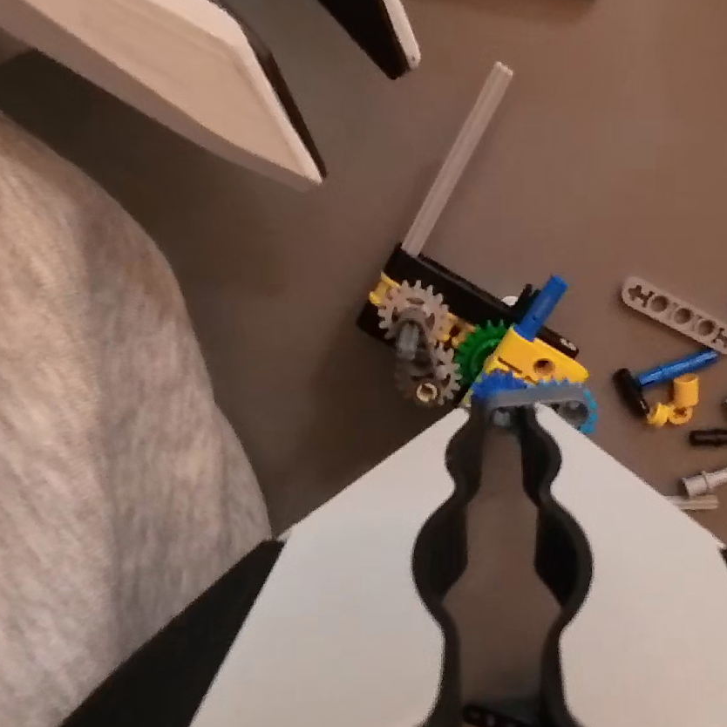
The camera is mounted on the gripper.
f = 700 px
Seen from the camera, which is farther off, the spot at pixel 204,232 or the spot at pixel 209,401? The spot at pixel 204,232.
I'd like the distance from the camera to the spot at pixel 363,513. 10.0 centimetres.
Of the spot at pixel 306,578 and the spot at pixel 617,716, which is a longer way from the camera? The spot at pixel 306,578.
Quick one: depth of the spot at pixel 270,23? 18.9 centimetres.
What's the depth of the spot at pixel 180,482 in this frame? 16.8 centimetres.
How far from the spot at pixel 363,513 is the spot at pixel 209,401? 8.7 centimetres.
